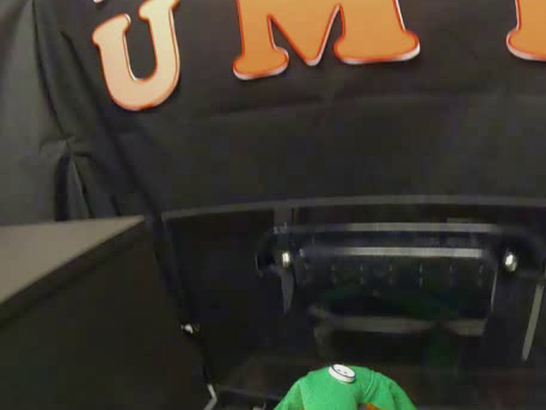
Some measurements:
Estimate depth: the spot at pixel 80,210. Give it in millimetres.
About 1145 mm.
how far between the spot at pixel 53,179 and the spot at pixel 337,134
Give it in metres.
I get 0.878 m.
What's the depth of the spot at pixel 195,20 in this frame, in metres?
The spot at pixel 195,20 sits about 0.800 m away.
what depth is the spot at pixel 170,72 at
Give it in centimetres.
Close to 88.1 cm.
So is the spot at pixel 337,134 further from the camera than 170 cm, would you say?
No.
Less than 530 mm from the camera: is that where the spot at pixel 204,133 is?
No.
